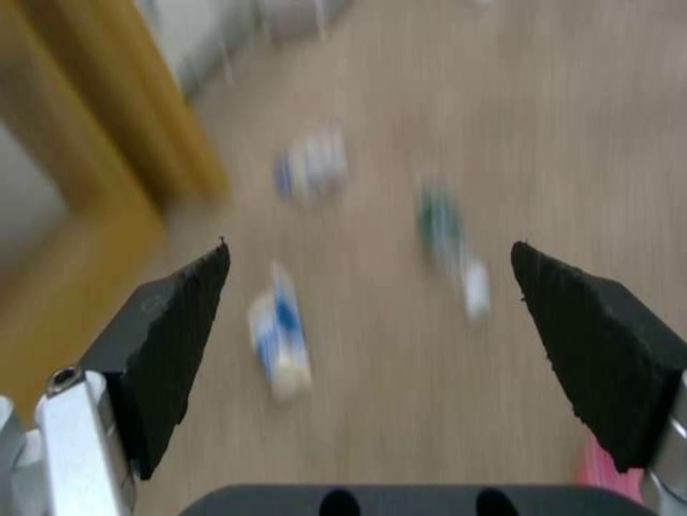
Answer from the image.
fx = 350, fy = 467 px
- How long would a straight line from the point at (124, 282) to the point at (551, 475) be, in cm? Answer in JSON.
- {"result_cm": 82.4}
- Estimate how far from the lens the point at (73, 345) is. Give it in cm. Answer in JSON.
- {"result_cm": 70.9}
- Calculate the distance from the point at (259, 474) to the point at (73, 345). Give it in cm. Answer in JSON.
- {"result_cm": 54.8}
